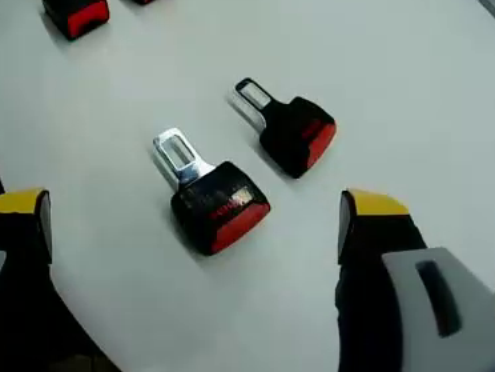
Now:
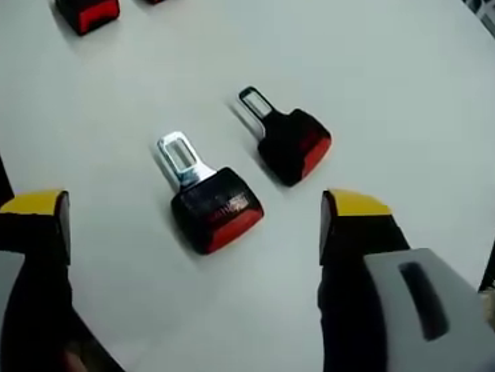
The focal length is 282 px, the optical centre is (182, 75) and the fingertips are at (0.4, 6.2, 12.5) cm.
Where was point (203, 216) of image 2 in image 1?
[205, 214]
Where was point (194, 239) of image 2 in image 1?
[197, 238]
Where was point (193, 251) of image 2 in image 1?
[196, 251]
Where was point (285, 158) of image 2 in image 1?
[289, 148]
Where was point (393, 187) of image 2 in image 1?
[403, 172]
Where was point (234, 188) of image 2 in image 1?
[237, 183]
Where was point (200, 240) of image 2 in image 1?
[203, 240]
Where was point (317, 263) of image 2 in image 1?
[334, 262]
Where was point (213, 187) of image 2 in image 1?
[214, 183]
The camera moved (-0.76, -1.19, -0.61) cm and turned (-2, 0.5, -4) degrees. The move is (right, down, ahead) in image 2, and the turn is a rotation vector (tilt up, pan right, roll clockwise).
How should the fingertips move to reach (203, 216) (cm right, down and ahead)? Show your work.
Match in image 1: (205, 214)
Lens distortion: too large to triangulate
Depth by eye: about 16.4 cm
Right of the camera: about 1.4 cm
Down from the camera: about 9.0 cm
Offset = (right, down, depth) - fingertips = (1.4, 9.0, 16.4) - (0.4, 6.2, 12.5) = (1.0, 2.8, 3.9) cm
Between the fingers? no
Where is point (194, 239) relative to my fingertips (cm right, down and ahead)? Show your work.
Match in image 1: (197, 238)
Lens distortion: too large to triangulate
Depth by eye: about 16.3 cm
Right of the camera: about 0.8 cm
Down from the camera: about 10.8 cm
Offset = (right, down, depth) - fingertips = (0.8, 10.8, 16.3) - (0.4, 6.2, 12.5) = (0.4, 4.6, 3.8) cm
Between the fingers? no
